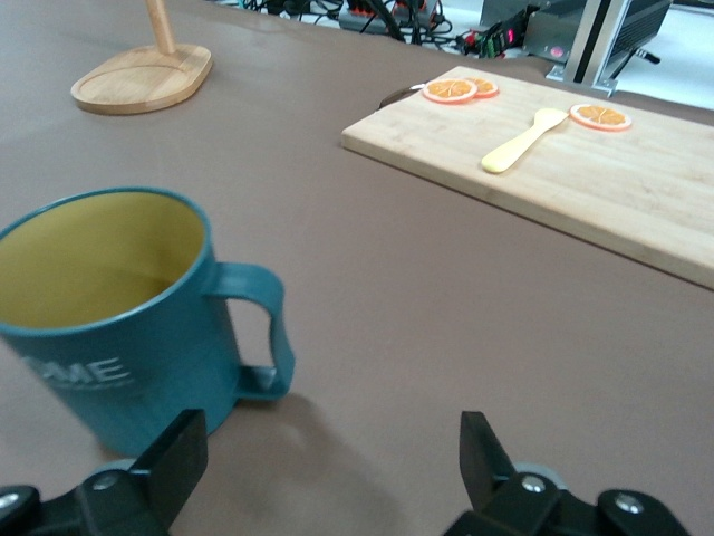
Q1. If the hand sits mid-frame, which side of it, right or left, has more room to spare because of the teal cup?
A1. right

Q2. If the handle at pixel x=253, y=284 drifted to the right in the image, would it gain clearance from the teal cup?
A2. yes

